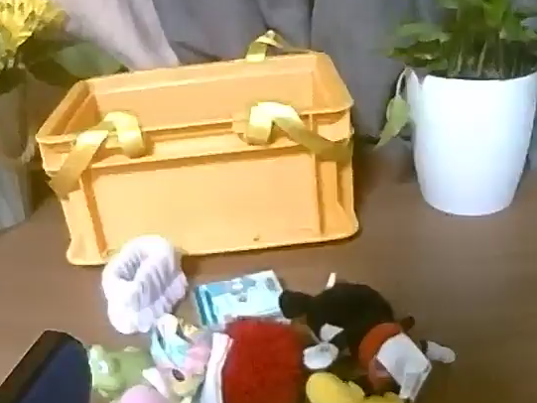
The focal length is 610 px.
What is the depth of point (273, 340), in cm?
38.4
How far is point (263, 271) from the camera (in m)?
0.54
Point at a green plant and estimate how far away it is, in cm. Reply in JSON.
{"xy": [481, 38], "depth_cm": 55.2}
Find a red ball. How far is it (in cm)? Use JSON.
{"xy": [261, 373], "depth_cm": 37.2}
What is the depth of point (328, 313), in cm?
42.6
